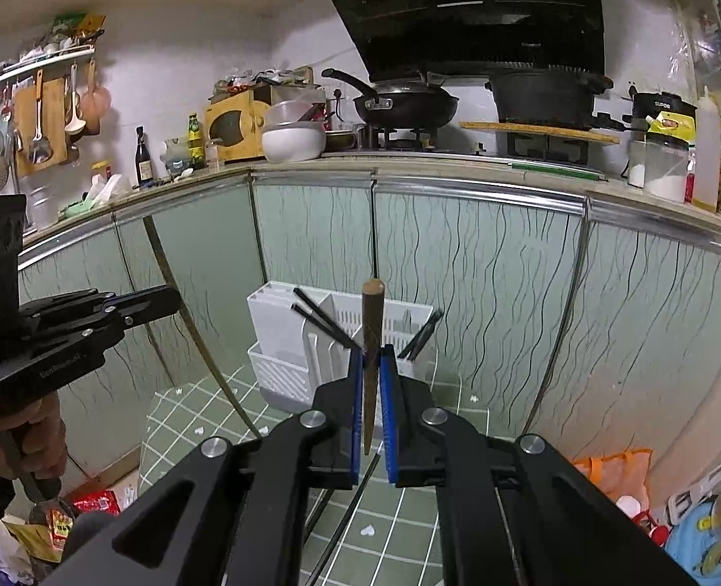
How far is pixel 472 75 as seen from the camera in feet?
2.914

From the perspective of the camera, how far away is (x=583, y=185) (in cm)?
41.7

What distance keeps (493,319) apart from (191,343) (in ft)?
2.767

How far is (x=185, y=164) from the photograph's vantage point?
1113 millimetres

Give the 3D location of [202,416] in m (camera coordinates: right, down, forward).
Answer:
(-0.258, 0.203, 0.443)

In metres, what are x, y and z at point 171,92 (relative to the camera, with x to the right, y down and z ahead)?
(-0.838, -0.866, 0.999)

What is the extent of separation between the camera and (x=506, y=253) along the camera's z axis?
0.557 metres

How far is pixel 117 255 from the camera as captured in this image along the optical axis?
24.51 inches

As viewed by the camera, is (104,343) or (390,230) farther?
(390,230)

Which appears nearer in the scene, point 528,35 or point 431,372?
point 431,372

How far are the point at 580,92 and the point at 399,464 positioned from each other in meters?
0.837

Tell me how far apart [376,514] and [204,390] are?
1.178 ft

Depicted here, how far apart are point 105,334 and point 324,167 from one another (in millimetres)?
683

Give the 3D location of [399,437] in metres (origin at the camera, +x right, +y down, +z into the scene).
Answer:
(0.010, 0.038, 0.077)

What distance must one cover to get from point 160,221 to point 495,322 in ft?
2.809

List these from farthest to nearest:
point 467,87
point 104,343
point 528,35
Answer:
point 467,87 > point 528,35 > point 104,343

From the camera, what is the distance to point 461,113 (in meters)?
0.983

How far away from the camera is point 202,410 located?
0.456 metres

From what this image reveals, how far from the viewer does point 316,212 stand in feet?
2.625

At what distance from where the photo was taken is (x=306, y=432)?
0.075m

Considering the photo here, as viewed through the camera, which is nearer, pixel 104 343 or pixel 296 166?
pixel 104 343

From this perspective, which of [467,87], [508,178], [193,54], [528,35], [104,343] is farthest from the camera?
[193,54]

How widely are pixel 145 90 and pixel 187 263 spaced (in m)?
0.879
